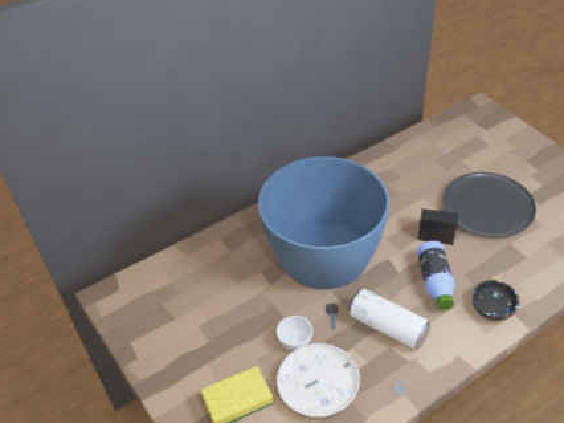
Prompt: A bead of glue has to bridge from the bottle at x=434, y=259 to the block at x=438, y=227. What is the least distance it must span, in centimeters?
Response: around 4cm

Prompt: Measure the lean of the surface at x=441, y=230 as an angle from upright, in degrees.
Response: around 1 deg

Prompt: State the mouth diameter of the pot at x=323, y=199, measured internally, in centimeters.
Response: around 22cm

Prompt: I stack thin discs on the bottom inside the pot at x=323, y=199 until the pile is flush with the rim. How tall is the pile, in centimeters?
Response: around 14cm

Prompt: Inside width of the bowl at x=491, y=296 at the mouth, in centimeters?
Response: around 7cm

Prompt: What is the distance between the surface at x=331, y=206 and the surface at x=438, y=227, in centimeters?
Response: around 21cm

